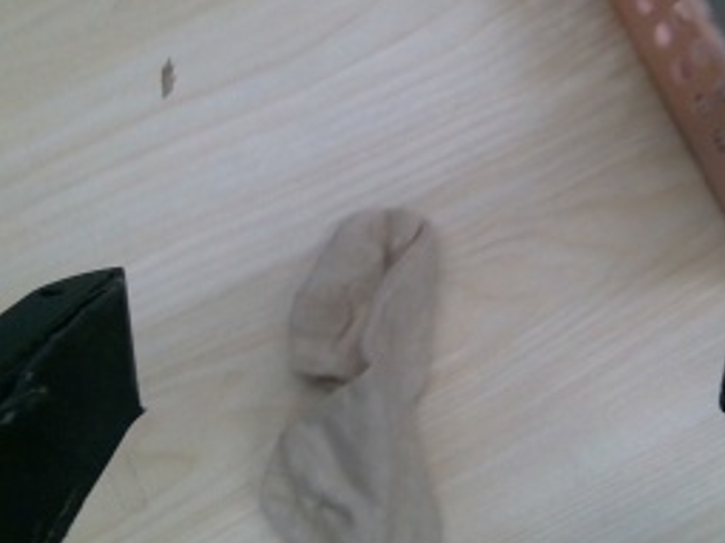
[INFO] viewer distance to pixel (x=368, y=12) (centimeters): 25.5
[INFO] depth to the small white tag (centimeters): Not visible.
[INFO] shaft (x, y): No shaft in this image.
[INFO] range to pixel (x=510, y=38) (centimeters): 25.1
